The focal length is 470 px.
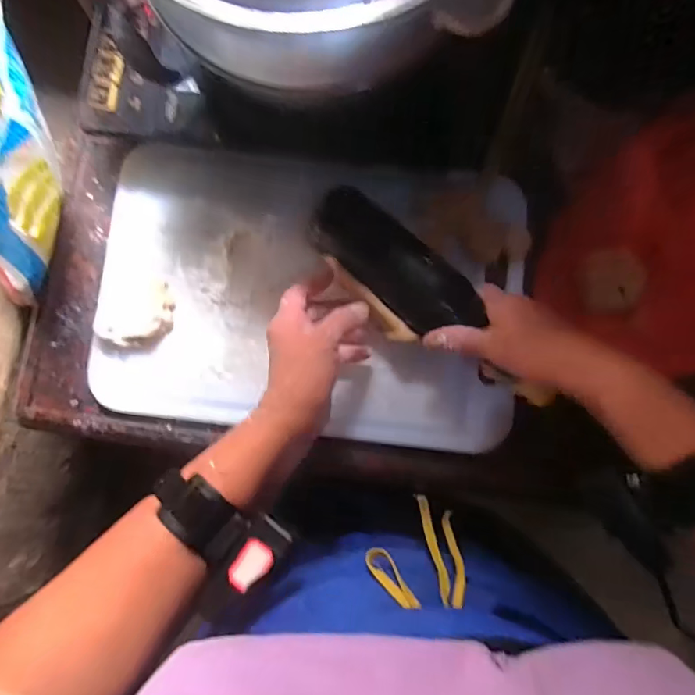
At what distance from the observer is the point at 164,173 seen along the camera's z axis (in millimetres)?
489

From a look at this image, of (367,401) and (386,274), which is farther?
(367,401)

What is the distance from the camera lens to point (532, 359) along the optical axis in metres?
0.354

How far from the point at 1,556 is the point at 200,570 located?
41.6 centimetres

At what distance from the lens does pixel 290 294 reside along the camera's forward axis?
402 mm

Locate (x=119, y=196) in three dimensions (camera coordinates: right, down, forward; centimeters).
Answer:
(-23.8, -15.8, 48.7)

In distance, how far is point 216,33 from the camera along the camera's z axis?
0.352 meters

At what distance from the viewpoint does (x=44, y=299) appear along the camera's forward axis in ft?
1.598

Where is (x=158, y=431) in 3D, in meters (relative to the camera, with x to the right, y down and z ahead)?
(-0.190, 0.085, 0.470)

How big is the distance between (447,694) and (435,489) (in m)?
0.273

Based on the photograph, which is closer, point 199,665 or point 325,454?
point 199,665

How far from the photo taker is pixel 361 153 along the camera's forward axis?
18.59 inches

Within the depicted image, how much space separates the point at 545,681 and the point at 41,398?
0.497 meters

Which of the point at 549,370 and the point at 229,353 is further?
the point at 229,353

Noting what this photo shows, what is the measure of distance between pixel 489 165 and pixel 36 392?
513mm

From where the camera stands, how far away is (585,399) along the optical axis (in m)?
0.327

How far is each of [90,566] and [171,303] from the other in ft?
0.839

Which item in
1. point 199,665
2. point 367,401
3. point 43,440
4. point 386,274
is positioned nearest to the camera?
point 199,665

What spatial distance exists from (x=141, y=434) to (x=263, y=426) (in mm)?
203

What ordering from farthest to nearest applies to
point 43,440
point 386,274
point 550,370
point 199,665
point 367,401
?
point 43,440
point 367,401
point 386,274
point 550,370
point 199,665

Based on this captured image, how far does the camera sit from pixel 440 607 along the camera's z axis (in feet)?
0.892

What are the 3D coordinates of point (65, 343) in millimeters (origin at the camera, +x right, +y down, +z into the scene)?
(-293, -4, 485)

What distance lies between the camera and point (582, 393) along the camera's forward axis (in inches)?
12.95
